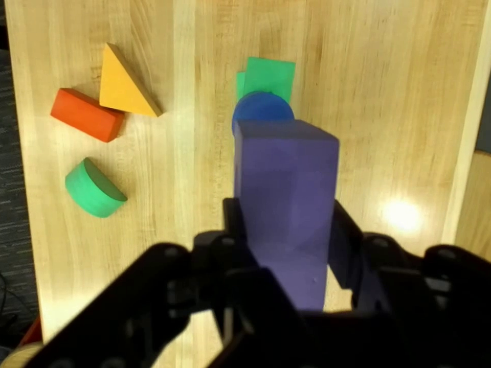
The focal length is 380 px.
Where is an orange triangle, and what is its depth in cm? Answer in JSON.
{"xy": [121, 87], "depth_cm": 44.6}
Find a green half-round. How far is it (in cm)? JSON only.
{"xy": [93, 189], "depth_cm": 47.7}
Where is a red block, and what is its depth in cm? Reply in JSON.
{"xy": [87, 115], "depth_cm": 45.3}
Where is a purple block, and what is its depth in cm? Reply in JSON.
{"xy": [290, 174], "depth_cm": 15.5}
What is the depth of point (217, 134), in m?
0.50
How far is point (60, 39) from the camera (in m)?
0.47
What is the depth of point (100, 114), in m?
0.45
